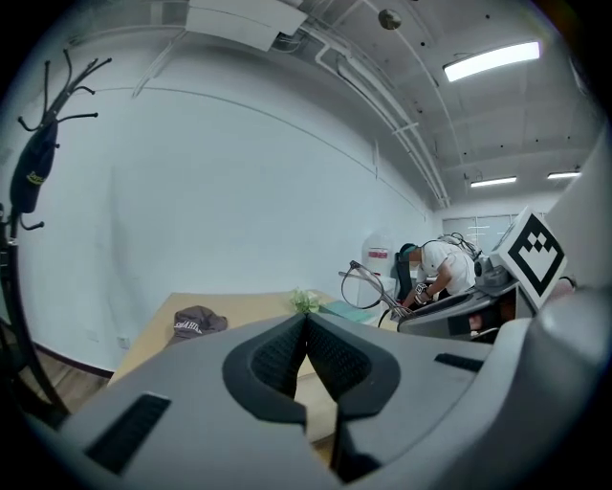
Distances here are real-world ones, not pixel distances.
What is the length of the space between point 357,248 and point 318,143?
1.289 metres

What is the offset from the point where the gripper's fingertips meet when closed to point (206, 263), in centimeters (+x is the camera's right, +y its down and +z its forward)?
(-69.1, 8.6, 74.8)

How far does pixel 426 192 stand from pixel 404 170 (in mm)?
1971

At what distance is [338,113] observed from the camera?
63.50 inches

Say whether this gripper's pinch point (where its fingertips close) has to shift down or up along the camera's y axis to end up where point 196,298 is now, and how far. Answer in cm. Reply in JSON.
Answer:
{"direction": "down", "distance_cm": 28.5}

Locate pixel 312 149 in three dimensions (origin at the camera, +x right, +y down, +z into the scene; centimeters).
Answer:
(5.3, -97.2, 135.2)

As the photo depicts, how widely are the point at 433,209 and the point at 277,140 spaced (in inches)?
221.80

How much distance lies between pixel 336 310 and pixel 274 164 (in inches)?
47.04

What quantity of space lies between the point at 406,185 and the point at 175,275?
3.921 metres

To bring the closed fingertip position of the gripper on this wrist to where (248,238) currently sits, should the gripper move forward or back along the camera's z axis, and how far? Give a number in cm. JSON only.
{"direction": "forward", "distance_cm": 90.9}

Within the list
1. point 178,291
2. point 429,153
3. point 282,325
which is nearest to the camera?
point 282,325

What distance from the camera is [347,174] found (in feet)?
5.338

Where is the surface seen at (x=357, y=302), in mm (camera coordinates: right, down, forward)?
(628, 753, 1686)

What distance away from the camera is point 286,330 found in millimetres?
75

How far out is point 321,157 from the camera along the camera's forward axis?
4.654ft

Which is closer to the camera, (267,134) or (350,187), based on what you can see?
(267,134)

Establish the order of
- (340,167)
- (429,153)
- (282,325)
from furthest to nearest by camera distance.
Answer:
(429,153)
(340,167)
(282,325)

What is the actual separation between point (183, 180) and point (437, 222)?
6.362 metres

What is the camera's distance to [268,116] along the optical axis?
1086 mm

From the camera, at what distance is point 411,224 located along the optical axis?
2771 millimetres

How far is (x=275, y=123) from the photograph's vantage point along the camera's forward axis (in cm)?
113.1

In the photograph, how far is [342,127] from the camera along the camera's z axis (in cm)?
163.8

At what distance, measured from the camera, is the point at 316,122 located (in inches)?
55.19

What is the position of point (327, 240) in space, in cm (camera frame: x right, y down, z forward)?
(20.4, -2.4, 143.2)

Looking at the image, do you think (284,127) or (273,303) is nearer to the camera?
(273,303)

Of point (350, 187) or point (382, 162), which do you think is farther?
point (382, 162)

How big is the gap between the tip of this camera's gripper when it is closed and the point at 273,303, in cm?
82.8
